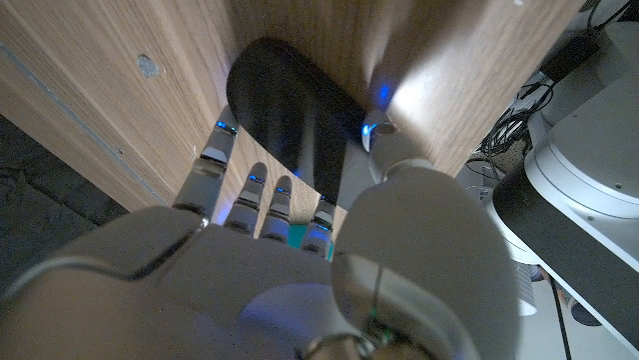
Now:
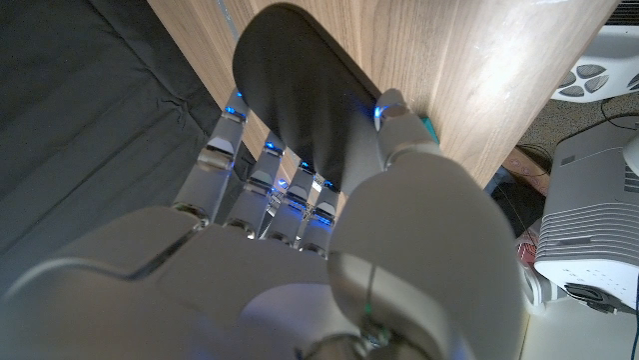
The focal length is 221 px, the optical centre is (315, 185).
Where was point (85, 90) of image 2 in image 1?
out of view
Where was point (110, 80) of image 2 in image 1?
out of view
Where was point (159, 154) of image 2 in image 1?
out of view
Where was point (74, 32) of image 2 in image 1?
out of view
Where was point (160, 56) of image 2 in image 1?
out of view
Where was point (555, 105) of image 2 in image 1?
hidden
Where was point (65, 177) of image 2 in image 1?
out of view
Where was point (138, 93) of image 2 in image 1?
out of view
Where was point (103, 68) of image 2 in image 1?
out of view
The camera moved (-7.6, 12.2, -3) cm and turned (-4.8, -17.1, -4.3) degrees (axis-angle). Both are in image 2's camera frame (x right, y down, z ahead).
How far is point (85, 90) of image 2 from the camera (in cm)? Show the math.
In image 1: out of view, so can't triangulate
Depth by eye ≈ 53.5 cm
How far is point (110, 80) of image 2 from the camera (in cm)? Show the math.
In image 1: out of view, so can't triangulate
Depth by eye ≈ 55.9 cm
